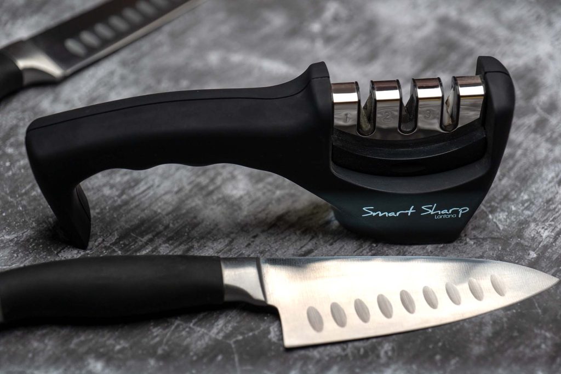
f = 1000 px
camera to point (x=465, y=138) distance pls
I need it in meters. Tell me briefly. I'd estimate 0.407m.
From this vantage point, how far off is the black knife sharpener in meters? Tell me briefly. That's 0.404m.
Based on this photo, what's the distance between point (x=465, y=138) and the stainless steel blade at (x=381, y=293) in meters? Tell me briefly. About 0.072m apart.
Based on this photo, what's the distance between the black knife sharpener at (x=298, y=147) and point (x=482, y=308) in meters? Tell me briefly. My estimate is 0.100m.
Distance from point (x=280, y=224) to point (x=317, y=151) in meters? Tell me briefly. About 0.058m, straight-line.
